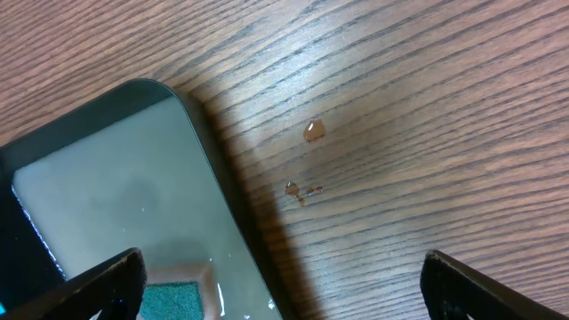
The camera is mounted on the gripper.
Prompt: What two moves in the plane at right angles to the fingers would put the TCP in line with the green sponge?
Response: Left 0.07 m and down 0.10 m.

Prompt: how far till the fingertips are even with the green sponge
Response: About 0.06 m.

